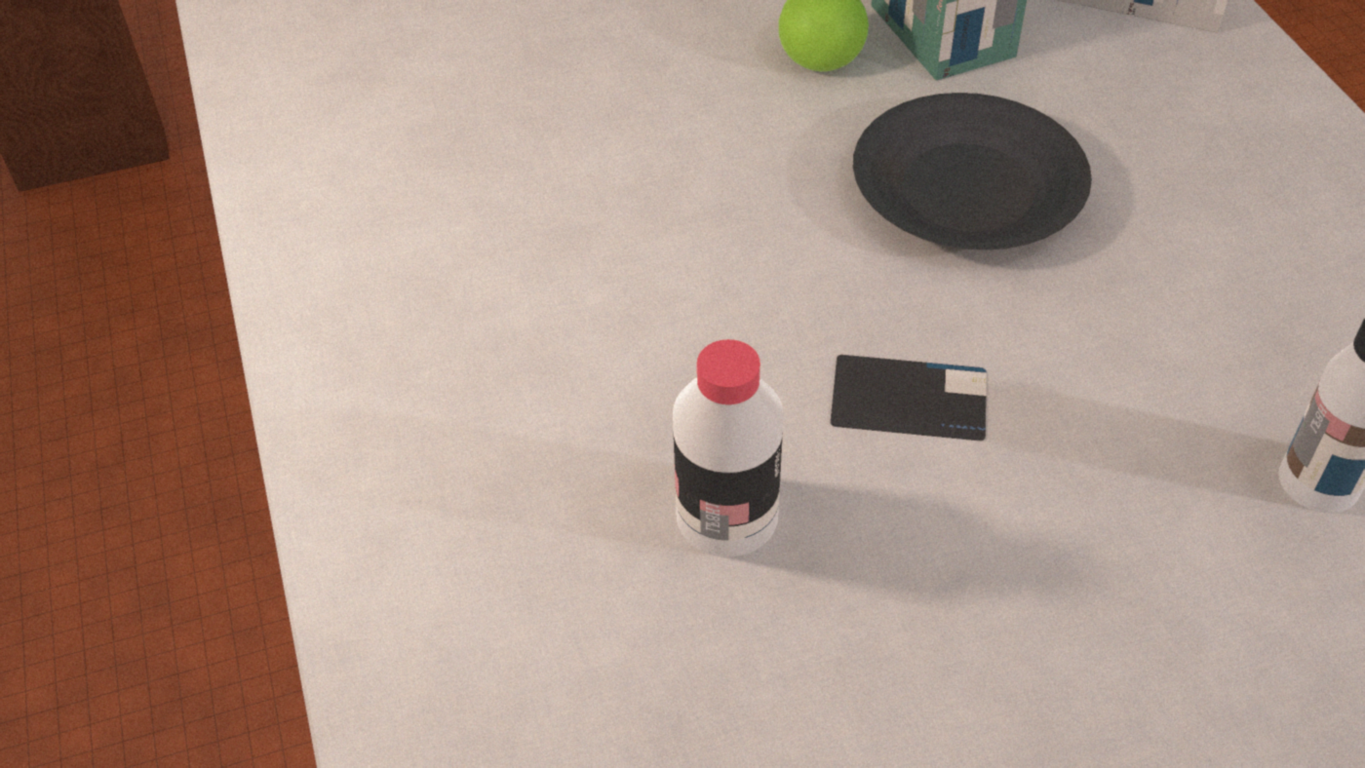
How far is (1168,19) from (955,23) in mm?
180

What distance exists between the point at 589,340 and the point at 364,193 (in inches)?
7.88

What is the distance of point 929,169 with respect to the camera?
972mm

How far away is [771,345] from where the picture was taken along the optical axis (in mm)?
880

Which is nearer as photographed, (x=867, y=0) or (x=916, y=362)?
(x=916, y=362)

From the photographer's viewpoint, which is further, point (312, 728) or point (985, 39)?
point (985, 39)

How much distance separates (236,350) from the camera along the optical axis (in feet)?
6.641

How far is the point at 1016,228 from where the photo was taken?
0.928m

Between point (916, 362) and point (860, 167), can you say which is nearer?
point (916, 362)

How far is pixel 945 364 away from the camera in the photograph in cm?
86.6

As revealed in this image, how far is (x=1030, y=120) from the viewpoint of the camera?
3.220ft

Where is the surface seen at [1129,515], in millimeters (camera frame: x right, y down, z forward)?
(237, 70, 796)

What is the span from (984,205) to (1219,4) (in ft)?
0.851

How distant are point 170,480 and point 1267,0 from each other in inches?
74.25

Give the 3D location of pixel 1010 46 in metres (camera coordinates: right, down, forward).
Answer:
(0.227, -0.234, 1.041)

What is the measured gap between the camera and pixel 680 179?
3.200 ft

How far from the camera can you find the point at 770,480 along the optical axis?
75.0 centimetres

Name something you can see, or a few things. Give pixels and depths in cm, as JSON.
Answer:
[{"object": "plate", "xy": [972, 171], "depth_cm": 97.0}]
